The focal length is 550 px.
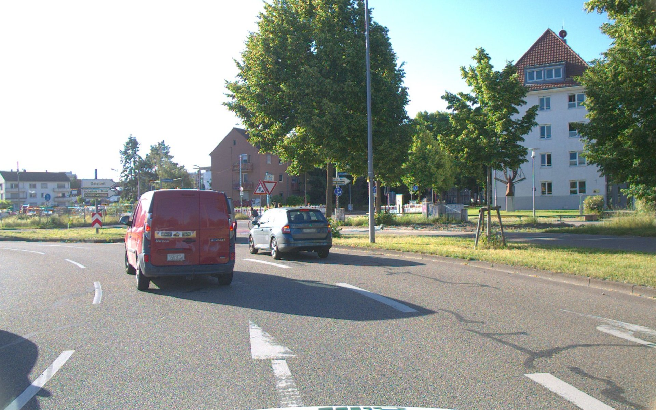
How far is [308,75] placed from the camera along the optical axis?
71.1 feet

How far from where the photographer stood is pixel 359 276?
37.3 feet

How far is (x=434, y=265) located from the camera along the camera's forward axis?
43.3 ft

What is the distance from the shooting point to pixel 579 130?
68.9 feet

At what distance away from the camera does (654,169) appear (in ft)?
65.3

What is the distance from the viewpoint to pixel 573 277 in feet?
35.5

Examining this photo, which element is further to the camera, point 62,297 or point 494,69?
point 494,69

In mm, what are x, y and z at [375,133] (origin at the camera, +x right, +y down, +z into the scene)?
(1926, -2988, 25271)

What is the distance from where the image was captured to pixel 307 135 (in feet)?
81.3

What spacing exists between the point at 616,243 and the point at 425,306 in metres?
11.4

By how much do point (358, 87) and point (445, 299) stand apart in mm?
14448

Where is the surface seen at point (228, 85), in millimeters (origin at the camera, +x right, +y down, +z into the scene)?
(-4852, -5123, 25573)

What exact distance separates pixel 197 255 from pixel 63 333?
3.06 metres

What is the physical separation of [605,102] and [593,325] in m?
15.7

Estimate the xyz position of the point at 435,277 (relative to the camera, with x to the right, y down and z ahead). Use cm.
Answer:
(205, 146, 1103)

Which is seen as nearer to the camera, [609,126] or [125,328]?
[125,328]

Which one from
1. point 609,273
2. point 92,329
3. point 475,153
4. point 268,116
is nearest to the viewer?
point 92,329

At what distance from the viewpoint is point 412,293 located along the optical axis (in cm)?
917

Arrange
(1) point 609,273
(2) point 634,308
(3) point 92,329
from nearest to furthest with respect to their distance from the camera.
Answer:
1. (3) point 92,329
2. (2) point 634,308
3. (1) point 609,273

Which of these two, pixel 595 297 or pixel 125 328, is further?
pixel 595 297

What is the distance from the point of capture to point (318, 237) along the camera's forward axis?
1532cm

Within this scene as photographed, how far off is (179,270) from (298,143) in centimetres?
1860

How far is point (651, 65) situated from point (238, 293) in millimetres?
17345
